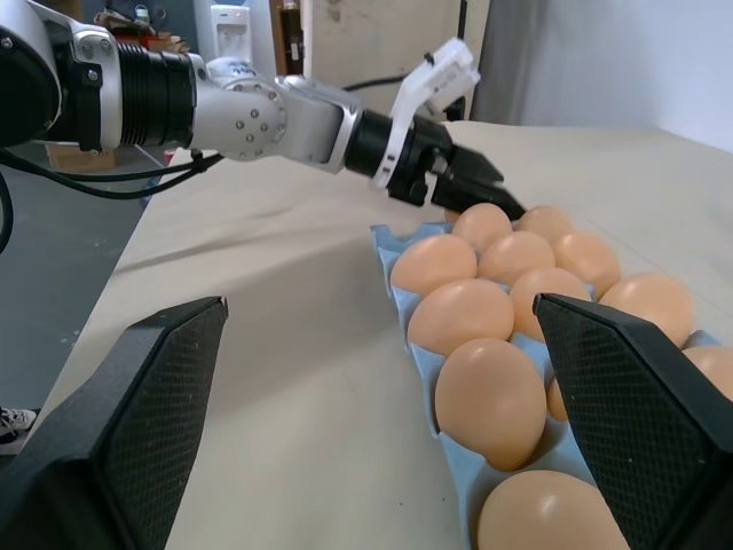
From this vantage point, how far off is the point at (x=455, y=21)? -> 41.8 inches
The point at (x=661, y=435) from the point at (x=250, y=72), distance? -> 11.6 inches
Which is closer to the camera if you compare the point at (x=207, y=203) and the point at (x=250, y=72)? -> the point at (x=250, y=72)
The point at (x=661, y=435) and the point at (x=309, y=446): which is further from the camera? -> the point at (x=309, y=446)
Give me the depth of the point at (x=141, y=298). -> 11.3 inches
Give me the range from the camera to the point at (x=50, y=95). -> 8.8 inches
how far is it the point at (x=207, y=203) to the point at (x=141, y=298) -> 6.1 inches
